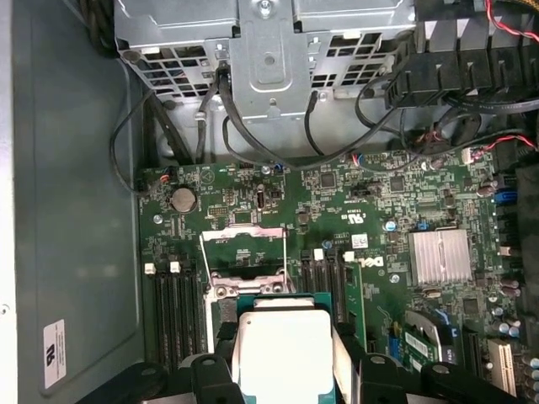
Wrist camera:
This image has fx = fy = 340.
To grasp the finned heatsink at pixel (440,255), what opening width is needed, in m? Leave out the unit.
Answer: 0.046
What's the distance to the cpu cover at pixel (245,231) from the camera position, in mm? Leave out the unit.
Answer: 281
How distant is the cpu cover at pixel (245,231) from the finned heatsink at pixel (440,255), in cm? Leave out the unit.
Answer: 16.0
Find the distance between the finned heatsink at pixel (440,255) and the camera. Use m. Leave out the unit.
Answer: 0.269
